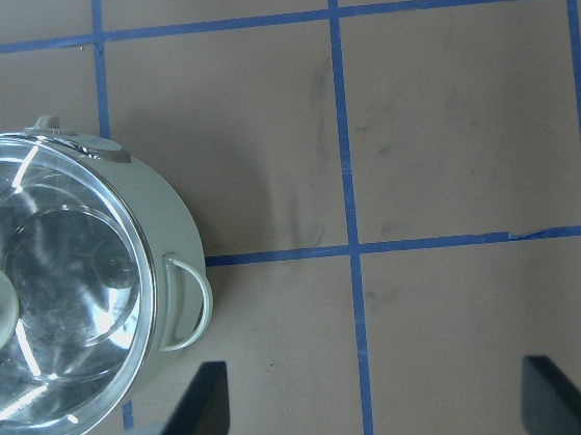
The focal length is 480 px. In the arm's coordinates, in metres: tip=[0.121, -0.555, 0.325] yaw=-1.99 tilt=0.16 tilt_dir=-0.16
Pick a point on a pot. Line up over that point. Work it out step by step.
Pot: at (105, 288)
Spot straight below the gripper: (362, 268)
Error right in the image ≈ -0.239 m
Error up in the image ≈ -0.011 m
Image right, in the arm's axes = (cos(yaw), sin(yaw)) = (cos(-1.99), sin(-1.99)) = (-0.407, -0.913)
Image up, in the arm's axes = (-sin(yaw), cos(yaw)) = (0.913, -0.407)
Move = error right × image right + error up × image up = -0.239 × (-0.407, -0.913) + (-0.011) × (0.913, -0.407) = (0.087, 0.223) m
New position = tip + move = (0.121, -0.555) + (0.087, 0.223) = (0.208, -0.332) m
Length of the move = √(0.087² + 0.223²) = 0.239 m
Lined up already (within 0.02 m)? 0.239 ≥ 0.02, so no
